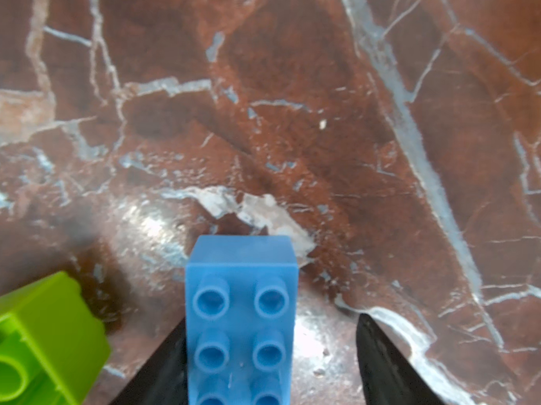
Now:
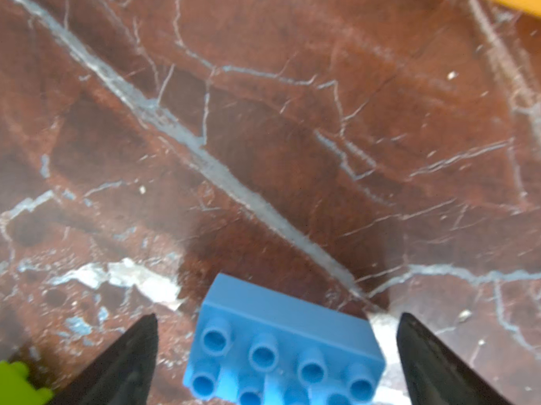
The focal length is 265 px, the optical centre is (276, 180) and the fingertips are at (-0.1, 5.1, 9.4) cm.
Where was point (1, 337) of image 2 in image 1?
[57, 242]
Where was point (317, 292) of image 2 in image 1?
[444, 289]
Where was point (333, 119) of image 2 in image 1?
[535, 129]
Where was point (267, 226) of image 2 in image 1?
[430, 210]
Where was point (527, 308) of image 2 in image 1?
out of view
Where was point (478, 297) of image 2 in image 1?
out of view
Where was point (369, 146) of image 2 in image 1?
out of view
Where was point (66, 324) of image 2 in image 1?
[158, 249]
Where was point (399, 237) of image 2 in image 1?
[533, 258]
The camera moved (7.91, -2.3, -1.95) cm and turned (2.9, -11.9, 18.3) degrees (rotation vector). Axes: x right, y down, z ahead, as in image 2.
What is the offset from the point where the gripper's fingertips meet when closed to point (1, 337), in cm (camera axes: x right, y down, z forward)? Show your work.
Match in image 1: (57, 242)
Lens distortion: small
Without the rotation = (57, 242) rotated by (-2.9, 11.9, -18.3) degrees = (161, 298)
Disparity in x = 161 - 1 = 160 px
Pixels from centre = 161 - 276 = -115 px
Depth = (focal length * move right - pixels from centre * move ahead) / disparity = (265 * 7.91 - (-115) * (-1.95)) / 160 = (2096.15 - 224.25) / 160 = 1871.9 / 160 = 11.7 cm
Right of the camera ≈ -12.2 cm
Down from the camera ≈ 6.5 cm
From the fingertips = (right, down, depth) - fingertips = (-12.2, 6.5, 11.7) - (-0.1, 5.1, 9.4) = (-12.1, 1.4, 2.3) cm
Is that point where the fingertips would close? no
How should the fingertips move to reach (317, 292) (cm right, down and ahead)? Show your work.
Match in image 1: (444, 289)
Lens distortion: small
Without the rotation = (444, 289) rotated by (-2.9, 11.9, -18.3) degrees = (575, 247)
Disparity in x = 575 - 317 = 258 px
Pixels from centre = 575 - 276 = 299 px
Depth = (focal length * move right - pixels from centre * move ahead) / disparity = (265 * 7.91 - 299 * (-1.95)) / 258 = (2096.15 - (-583.05)) / 258 = 2679.2 / 258 = 10.4 cm
Right of the camera ≈ 1.6 cm
Down from the camera ≈ 4.1 cm
From the fingertips = (right, down, depth) - fingertips = (1.6, 4.1, 10.4) - (-0.1, 5.1, 9.4) = (1.7, -1.0, 1.0) cm
Is that point where the fingertips would close? maybe
